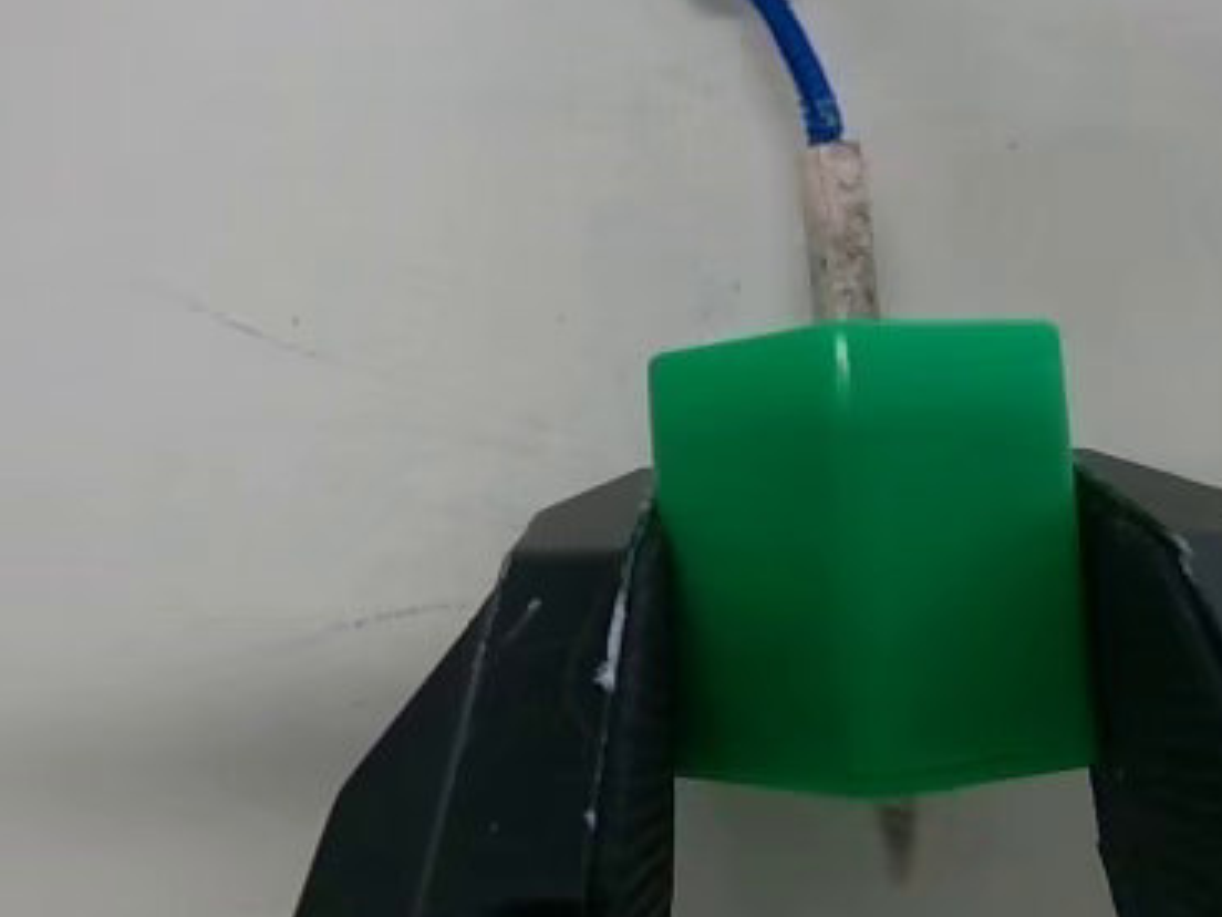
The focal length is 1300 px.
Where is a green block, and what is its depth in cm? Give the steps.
Location: (868, 519)
Edge pixels: (850, 322), (890, 796)
Size in pixels = √((890 − 850)² + (796 − 322)²) = 476 px
True size ≈ 2.9 cm
Depth = focal length × true size / size in pixels = 1300 × 2.9 / 476 = 7.9 cm
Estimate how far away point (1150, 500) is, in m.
0.08
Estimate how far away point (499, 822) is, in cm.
6.3
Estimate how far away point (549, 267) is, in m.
0.11
